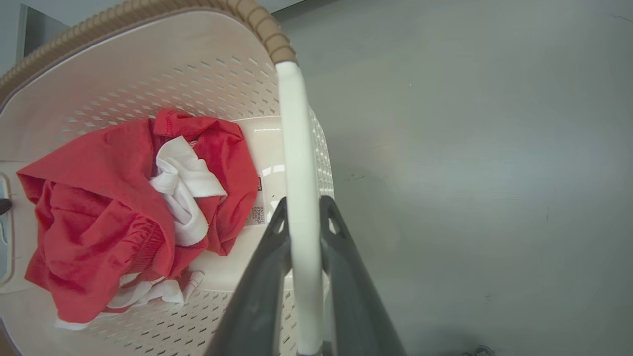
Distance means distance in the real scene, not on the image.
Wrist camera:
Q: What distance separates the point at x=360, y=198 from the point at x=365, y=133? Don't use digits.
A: Nine centimetres
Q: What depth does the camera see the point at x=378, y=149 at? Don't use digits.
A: Thirty-three centimetres
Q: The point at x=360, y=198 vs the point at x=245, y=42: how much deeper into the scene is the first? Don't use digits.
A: Twenty centimetres
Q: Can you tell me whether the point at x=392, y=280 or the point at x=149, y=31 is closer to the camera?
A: The point at x=149, y=31
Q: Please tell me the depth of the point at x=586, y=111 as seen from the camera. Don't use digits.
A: Twenty-six centimetres
